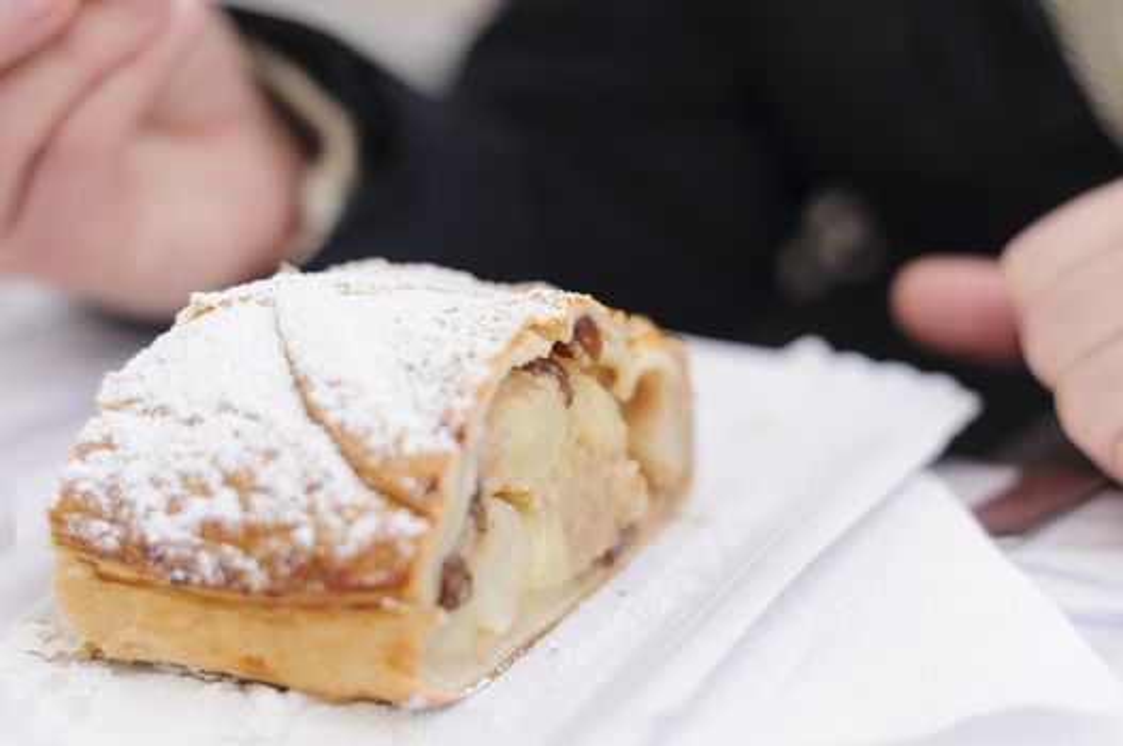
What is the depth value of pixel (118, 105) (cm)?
About 47.1 cm.
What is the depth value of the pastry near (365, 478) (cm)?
About 35.6 cm.
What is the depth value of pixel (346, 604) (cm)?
About 35.0 cm.
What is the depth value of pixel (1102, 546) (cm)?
About 42.1 cm.
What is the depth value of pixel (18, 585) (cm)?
About 40.1 cm.
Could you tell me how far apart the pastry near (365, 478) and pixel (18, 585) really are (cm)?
Roughly 8.8 cm.
